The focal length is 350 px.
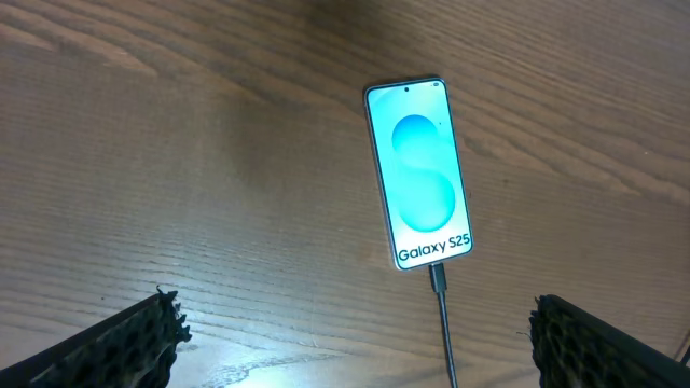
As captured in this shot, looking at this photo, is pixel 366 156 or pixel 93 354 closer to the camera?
pixel 93 354

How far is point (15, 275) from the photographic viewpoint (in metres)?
0.219

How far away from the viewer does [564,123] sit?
1.058 ft

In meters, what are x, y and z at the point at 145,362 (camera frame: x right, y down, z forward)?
(-0.048, 0.040, 0.082)

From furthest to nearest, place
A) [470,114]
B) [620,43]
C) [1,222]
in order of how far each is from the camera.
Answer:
[620,43], [470,114], [1,222]

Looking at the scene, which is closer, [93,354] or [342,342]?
[93,354]

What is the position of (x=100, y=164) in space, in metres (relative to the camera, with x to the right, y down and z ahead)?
(-0.163, -0.020, 0.229)

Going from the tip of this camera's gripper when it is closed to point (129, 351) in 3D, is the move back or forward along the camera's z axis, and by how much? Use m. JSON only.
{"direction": "back", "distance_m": 0.021}

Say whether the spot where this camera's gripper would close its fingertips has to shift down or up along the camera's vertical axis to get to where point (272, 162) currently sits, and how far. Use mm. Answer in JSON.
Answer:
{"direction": "up", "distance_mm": 57}

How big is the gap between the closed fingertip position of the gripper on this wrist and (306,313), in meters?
0.182

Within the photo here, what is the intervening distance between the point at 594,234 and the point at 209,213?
0.347 m

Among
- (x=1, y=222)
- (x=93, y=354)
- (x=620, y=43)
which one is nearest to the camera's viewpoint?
(x=93, y=354)

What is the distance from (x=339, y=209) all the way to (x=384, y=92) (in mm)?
97

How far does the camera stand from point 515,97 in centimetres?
30.8

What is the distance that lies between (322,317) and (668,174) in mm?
378

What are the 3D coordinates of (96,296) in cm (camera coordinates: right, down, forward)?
(-16.7, 6.8, 23.0)

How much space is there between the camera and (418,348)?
290 mm

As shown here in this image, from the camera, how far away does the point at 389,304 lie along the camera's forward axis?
28.3cm

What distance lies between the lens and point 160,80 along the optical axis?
23.7 cm

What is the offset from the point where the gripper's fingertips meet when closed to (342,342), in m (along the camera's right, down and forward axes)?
(-0.004, 0.082, 0.178)

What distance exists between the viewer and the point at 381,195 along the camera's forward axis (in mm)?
279

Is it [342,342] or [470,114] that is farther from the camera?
[470,114]

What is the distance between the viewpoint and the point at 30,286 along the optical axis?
8.70 inches

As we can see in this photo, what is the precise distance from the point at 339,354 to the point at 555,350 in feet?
0.706

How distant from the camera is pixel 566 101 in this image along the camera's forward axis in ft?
1.059

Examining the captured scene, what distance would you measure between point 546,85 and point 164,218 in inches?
13.25

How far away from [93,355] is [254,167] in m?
0.197
